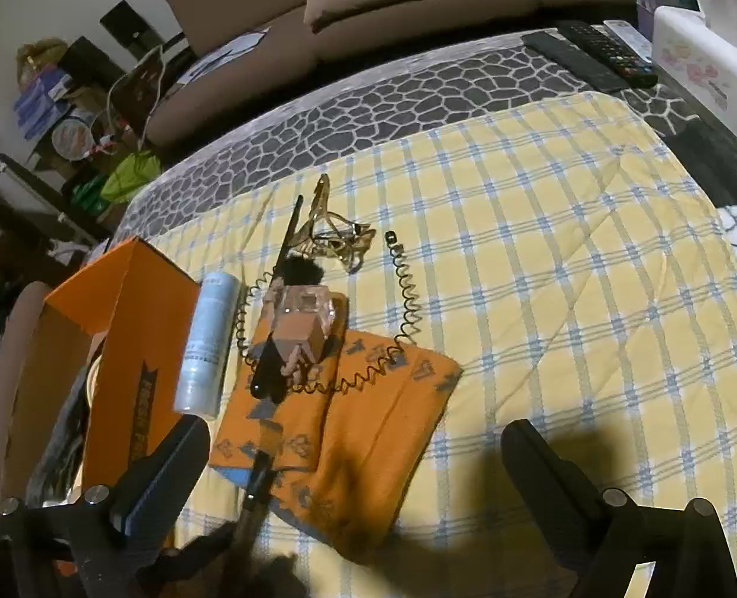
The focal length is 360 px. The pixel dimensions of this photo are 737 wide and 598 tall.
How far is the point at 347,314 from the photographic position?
25.6 centimetres

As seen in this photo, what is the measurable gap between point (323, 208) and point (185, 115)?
0.870 metres

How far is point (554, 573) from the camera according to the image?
129mm

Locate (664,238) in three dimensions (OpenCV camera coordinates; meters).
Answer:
(0.204, -0.045, 0.188)

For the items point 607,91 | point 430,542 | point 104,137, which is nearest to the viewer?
point 430,542

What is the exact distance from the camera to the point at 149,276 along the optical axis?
0.259 m

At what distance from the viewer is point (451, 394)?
199 mm

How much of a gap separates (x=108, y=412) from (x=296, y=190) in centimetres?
26.7

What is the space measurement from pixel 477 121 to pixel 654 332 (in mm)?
244

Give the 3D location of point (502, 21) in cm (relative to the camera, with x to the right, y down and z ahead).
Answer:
(33.6, -69.1, 66.3)

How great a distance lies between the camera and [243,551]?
190mm

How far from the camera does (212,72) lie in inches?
32.79

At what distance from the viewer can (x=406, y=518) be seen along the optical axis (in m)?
0.173

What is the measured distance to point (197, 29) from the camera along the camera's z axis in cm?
107.1

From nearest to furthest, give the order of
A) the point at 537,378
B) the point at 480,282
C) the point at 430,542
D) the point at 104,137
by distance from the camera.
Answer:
the point at 430,542
the point at 537,378
the point at 480,282
the point at 104,137

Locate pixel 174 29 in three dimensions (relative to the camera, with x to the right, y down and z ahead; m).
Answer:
(-0.887, -1.285, 1.176)

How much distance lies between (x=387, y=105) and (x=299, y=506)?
15.79 inches

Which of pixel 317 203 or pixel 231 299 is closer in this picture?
pixel 231 299

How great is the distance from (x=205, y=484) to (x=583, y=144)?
0.403 metres

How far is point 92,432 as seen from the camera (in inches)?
6.77

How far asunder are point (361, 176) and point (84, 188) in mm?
1666

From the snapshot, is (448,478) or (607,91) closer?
(448,478)

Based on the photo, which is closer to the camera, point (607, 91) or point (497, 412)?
point (497, 412)
